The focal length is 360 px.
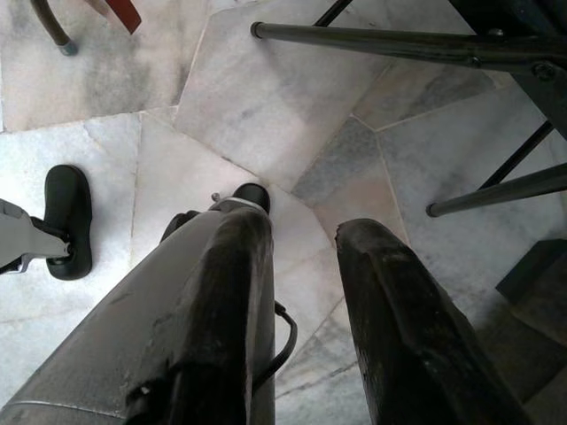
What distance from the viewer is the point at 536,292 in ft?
1.910

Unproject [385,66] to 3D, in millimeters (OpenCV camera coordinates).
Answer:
(186, -250, 619)

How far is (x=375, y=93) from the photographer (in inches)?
24.56

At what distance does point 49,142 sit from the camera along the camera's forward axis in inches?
24.26

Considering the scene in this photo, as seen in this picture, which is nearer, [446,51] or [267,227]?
[267,227]

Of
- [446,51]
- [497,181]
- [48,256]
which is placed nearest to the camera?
[446,51]

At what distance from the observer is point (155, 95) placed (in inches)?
24.05

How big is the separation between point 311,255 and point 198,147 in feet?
0.917

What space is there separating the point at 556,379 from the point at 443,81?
49.6 cm

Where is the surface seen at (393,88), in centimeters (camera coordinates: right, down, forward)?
(20.1, -21.4, 62.4)

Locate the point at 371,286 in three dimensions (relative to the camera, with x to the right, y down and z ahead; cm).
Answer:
(1.8, 1.5, 6.9)

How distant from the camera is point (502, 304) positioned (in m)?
0.666

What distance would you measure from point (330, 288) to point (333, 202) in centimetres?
16.0

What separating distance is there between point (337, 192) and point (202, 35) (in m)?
0.356

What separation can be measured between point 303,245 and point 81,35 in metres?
0.523

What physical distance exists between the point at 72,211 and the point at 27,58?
0.268m

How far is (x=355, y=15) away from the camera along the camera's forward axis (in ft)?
1.987

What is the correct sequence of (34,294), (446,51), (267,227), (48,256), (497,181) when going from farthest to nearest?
(34,294)
(48,256)
(497,181)
(446,51)
(267,227)

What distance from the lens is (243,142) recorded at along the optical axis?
627mm

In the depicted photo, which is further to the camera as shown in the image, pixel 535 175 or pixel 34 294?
pixel 34 294

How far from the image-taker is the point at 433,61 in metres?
0.294

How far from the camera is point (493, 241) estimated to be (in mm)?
663

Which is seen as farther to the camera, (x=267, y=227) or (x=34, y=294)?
(x=34, y=294)
